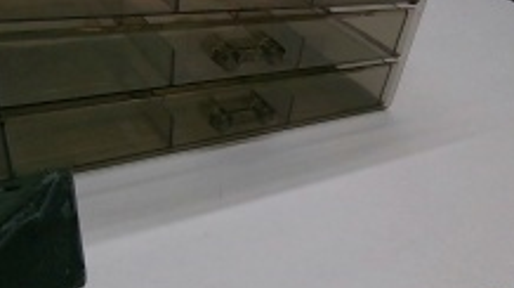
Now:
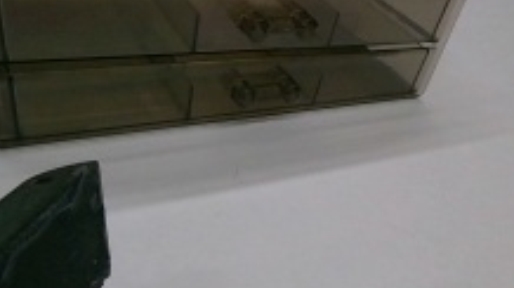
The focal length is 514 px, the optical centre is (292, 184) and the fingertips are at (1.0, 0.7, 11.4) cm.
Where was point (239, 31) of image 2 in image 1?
[212, 63]
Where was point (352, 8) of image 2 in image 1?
[318, 31]
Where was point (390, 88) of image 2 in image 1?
[358, 103]
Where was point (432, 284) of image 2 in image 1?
[410, 283]
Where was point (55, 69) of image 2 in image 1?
[43, 111]
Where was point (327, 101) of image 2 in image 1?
[300, 119]
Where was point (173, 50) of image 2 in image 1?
[152, 85]
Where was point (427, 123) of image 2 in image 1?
[396, 133]
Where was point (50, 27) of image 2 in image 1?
[37, 73]
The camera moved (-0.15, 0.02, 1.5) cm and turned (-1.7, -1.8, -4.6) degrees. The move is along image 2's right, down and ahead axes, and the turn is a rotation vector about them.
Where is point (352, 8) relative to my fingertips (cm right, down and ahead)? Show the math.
Same point in image 1: (318, 31)
Lens distortion: small
Corrected for the turn = (318, 31) rotated by (1.7, 1.8, 4.6) degrees = (347, 17)
Shift in y = 17 - 8 = 9 px, too small to triangulate
Depth ~ 24.4 cm
Right of the camera = (x - centre x) * depth / focal length = (352 - 292) * 24.4 / 514 = 2.8 cm
Down from the camera = (y - centre y) * depth / focal length = (8 - 184) * 24.4 / 514 = -8.4 cm
Offset = (right, down, depth) - fingertips = (2.8, -8.4, 24.4) - (1.0, 0.7, 11.4) = (1.8, -9.1, 13.0) cm
Would the fingertips close on that exact spot? no
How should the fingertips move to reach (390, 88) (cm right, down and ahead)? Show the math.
Same point in image 1: (358, 103)
Lens distortion: small
Corrected for the turn = (358, 103) rotated by (1.7, 1.8, 4.6) degrees = (382, 93)
Shift in x = 382 - 390 = -8 px, too small to triangulate
Depth ~ 29.8 cm
Right of the camera = (x - centre x) * depth / focal length = (390 - 292) * 29.8 / 514 = 5.7 cm
Down from the camera = (y - centre y) * depth / focal length = (88 - 184) * 29.8 / 514 = -5.6 cm
Offset = (right, down, depth) - fingertips = (5.7, -5.6, 29.8) - (1.0, 0.7, 11.4) = (4.7, -6.3, 18.4) cm
Would the fingertips close on that exact spot? no
